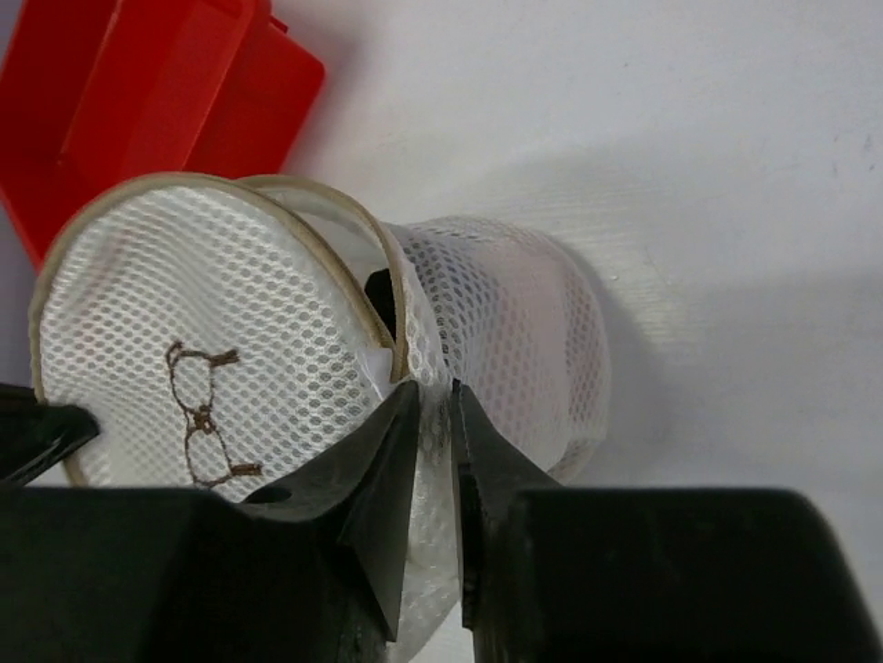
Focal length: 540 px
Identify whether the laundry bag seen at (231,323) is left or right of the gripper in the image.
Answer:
left
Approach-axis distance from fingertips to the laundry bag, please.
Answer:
around 1.3 in
